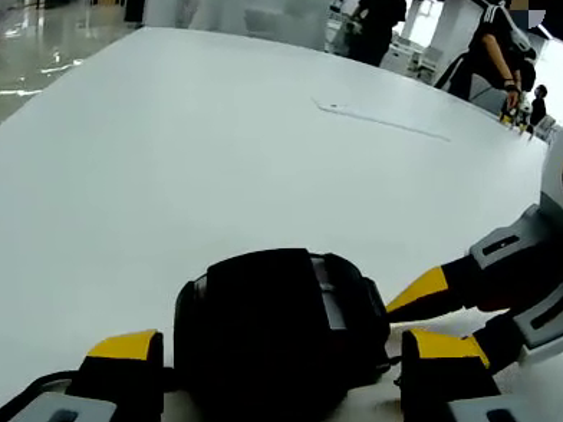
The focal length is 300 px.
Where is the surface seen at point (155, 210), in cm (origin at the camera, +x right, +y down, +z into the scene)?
(-9.7, 0.0, 22.1)

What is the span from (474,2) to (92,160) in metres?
6.364

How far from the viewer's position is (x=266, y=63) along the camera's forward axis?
64.4cm

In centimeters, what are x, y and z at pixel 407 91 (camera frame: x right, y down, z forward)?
(38.5, -36.7, 82.9)

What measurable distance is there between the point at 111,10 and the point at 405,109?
5.432m

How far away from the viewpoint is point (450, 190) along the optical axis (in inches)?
14.68

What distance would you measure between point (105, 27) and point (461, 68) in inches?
188.10

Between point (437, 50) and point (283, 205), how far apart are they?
18.775 feet

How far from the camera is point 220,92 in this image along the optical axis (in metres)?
0.437

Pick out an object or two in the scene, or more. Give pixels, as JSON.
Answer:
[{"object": "black tape measure", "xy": [273, 333]}]

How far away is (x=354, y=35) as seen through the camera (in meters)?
2.215

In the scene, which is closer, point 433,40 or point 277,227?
point 277,227

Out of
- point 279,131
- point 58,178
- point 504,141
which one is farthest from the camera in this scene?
point 504,141

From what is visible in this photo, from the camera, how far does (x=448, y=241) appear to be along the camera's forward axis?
0.279 m

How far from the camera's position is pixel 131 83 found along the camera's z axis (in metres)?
0.397

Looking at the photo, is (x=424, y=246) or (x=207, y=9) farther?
(x=207, y=9)

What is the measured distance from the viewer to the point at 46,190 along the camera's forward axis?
0.201 m

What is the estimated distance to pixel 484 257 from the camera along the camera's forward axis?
0.141 meters
